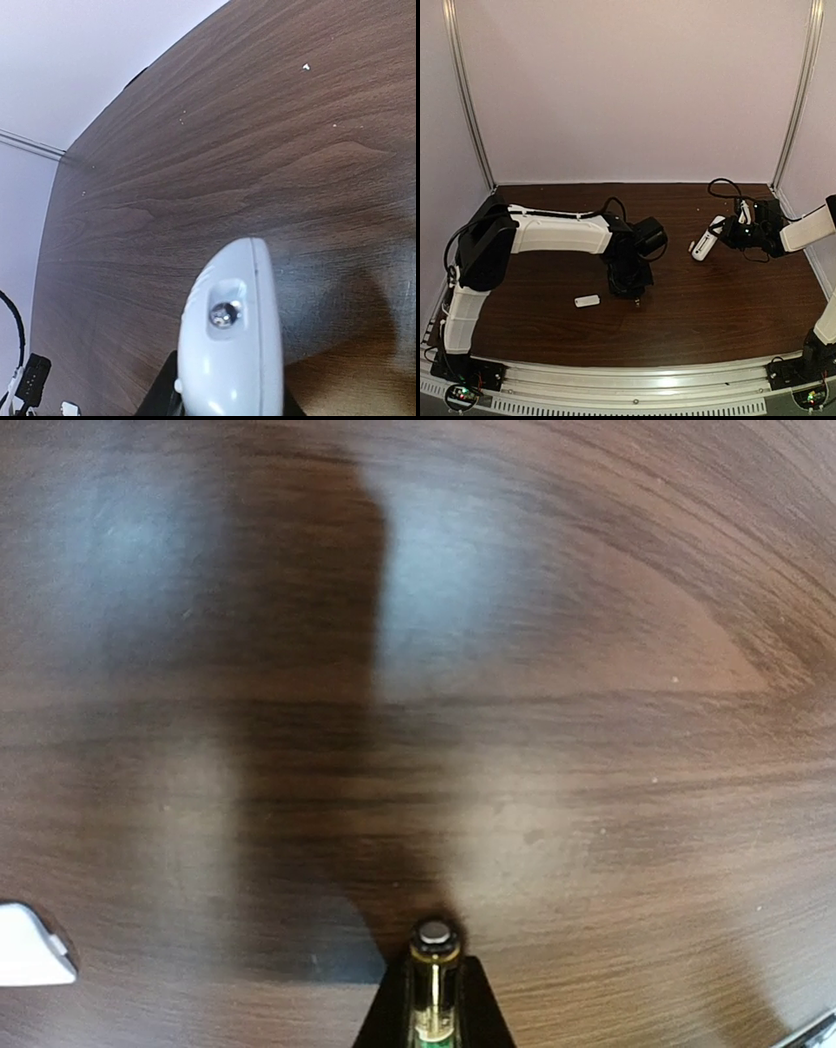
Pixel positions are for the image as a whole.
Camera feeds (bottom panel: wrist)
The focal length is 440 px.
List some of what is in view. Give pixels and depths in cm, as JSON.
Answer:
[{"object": "table", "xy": [588, 616], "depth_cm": 7.0}]

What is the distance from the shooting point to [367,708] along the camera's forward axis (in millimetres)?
70

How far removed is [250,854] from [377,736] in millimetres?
33

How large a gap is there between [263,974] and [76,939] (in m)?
0.050

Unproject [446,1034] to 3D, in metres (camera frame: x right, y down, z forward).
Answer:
(0.004, 0.066, 0.087)

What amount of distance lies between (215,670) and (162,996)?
8.7 centimetres

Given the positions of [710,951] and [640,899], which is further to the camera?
[710,951]

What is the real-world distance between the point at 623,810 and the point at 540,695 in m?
0.034

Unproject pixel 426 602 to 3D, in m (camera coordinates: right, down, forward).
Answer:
(0.000, -0.022, 0.065)

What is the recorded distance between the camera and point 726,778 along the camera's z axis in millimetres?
91

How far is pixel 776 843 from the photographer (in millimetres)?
107

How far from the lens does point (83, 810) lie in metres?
0.066

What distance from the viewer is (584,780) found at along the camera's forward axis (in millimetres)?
82

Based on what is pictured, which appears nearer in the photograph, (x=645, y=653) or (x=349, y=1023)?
(x=645, y=653)

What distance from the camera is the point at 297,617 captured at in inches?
2.46

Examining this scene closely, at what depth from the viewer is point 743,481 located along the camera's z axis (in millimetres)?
64

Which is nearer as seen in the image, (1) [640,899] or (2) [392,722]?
(2) [392,722]

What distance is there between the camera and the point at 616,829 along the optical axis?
89 mm
